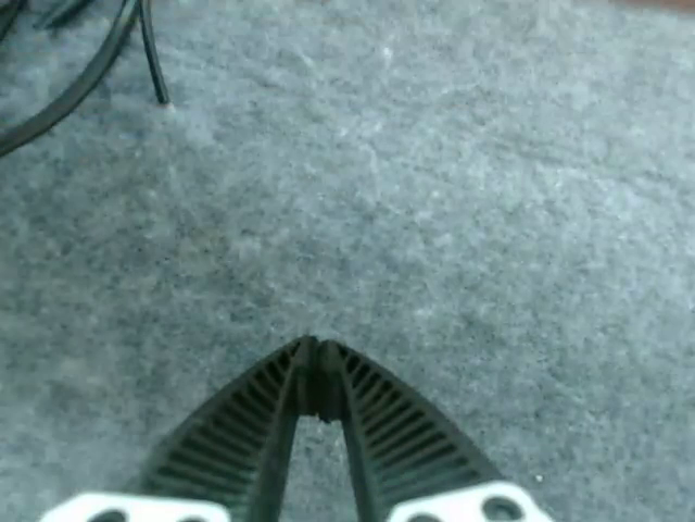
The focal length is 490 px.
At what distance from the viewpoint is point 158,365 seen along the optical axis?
140mm

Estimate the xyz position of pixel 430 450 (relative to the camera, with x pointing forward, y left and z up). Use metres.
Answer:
(0.088, -0.013, -0.034)

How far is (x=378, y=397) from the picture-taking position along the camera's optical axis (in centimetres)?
10.3

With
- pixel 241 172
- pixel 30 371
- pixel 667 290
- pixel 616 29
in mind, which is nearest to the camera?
pixel 30 371

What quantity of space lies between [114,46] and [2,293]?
0.274 ft

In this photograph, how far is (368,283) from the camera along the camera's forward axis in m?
0.16

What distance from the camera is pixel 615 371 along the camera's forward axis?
0.17 m

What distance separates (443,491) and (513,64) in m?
0.16

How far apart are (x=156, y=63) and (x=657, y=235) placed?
0.19 m

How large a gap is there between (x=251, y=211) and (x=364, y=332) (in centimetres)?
5.2

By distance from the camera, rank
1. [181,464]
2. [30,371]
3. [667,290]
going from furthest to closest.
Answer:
[667,290]
[30,371]
[181,464]

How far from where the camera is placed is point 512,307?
0.17m

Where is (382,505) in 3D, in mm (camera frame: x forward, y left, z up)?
(78, -4, -38)

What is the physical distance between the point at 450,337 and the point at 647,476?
81 mm

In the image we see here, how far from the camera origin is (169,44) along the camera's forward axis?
162 millimetres

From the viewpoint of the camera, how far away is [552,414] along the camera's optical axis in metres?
0.16

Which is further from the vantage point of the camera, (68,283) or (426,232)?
(426,232)

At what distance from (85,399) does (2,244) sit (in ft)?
0.17

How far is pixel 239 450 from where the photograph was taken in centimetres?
8.8

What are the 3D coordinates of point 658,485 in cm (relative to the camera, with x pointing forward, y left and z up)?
(16.3, -9.9, -7.4)

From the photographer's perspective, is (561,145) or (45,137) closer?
(45,137)

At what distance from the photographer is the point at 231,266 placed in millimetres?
149

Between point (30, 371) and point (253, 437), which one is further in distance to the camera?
point (30, 371)
